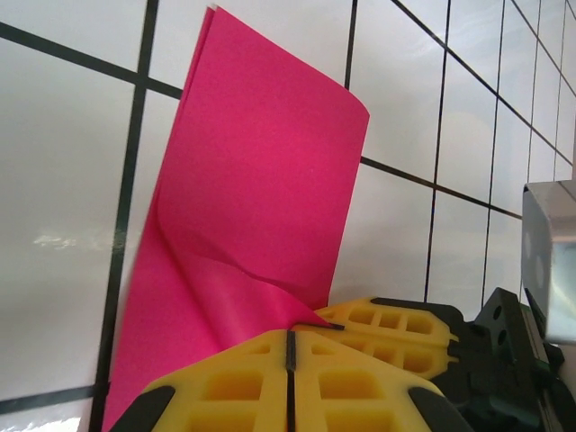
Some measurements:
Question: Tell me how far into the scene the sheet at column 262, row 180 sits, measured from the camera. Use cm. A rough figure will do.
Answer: 15

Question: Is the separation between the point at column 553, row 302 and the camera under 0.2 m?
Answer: Yes

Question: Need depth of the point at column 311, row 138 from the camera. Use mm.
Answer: 168

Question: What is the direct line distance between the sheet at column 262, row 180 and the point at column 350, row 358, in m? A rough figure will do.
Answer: 0.09

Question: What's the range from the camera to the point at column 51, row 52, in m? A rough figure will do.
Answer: 0.10

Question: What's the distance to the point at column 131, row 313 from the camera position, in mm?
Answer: 117

